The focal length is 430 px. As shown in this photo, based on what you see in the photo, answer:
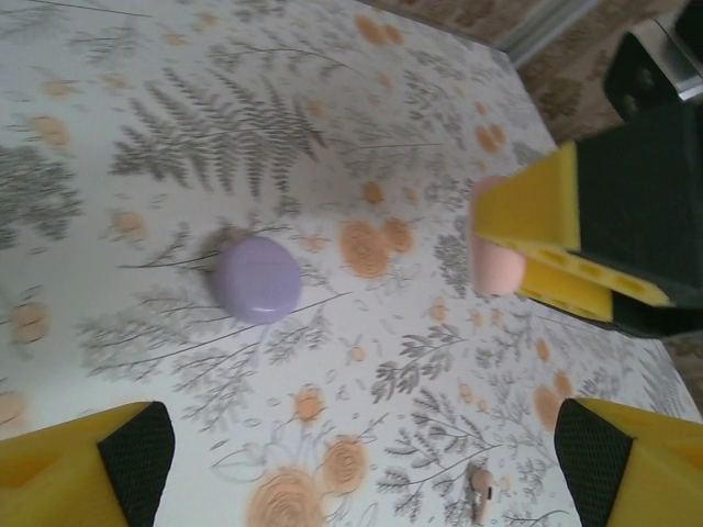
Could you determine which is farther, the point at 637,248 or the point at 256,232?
the point at 256,232

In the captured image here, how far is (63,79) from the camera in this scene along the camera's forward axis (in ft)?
0.731

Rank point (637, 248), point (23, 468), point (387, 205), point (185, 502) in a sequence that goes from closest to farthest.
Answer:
point (23, 468)
point (637, 248)
point (185, 502)
point (387, 205)

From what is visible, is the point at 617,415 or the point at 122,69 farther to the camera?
the point at 122,69

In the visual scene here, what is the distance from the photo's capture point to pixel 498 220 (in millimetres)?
144

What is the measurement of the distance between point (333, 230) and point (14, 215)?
17.5 centimetres

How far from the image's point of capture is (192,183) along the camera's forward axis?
245mm

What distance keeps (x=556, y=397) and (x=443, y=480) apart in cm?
17.1

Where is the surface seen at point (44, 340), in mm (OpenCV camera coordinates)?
(-128, 32, 174)

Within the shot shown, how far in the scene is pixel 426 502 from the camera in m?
0.256

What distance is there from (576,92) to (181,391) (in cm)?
73.2

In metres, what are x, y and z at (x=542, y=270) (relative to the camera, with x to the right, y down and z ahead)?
(0.086, 0.003, 0.196)

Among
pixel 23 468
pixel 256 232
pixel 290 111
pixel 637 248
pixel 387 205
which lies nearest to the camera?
pixel 23 468

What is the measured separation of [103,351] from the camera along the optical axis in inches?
7.31

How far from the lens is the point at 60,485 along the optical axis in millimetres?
62

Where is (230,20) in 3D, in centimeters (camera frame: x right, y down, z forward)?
(-9.4, -18.4, 31.9)

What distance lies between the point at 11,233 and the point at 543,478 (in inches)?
14.77

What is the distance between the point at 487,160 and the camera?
1.597ft

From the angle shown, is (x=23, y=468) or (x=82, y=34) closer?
(x=23, y=468)

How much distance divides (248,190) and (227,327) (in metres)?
0.090

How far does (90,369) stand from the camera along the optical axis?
0.180 metres

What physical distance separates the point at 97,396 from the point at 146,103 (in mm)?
165

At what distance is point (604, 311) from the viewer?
186mm
